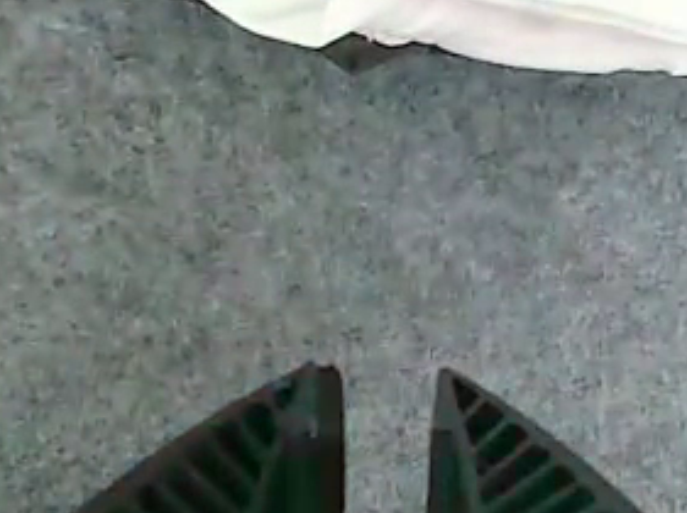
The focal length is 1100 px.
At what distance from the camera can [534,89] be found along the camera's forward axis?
256mm

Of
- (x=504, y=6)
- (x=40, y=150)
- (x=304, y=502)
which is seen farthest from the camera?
(x=40, y=150)

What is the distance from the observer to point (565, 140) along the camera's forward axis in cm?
26.0

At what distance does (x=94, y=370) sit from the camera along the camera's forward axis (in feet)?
0.836

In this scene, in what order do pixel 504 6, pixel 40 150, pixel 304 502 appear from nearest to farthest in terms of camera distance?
1. pixel 304 502
2. pixel 504 6
3. pixel 40 150

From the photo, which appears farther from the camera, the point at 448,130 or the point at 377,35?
the point at 448,130

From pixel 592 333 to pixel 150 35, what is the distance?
0.127 meters

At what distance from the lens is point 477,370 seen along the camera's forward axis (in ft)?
0.878

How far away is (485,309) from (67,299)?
97mm

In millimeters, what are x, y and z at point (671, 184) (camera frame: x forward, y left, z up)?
(266, -80, 18)

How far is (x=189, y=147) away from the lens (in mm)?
249

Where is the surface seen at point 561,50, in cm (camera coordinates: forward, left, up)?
(19.7, -3.9, 3.8)

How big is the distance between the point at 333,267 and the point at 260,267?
1.7 centimetres

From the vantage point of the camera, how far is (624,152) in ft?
0.861

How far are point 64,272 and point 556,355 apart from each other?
0.386ft

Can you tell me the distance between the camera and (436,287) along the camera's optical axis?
0.262 m

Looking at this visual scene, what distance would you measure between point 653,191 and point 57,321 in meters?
0.143

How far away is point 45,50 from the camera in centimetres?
24.1

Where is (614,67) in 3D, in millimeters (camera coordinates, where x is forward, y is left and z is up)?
(202, -51, 35)

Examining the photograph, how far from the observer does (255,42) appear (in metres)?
0.246

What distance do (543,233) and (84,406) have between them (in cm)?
11.4

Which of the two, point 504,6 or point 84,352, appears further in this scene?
point 84,352
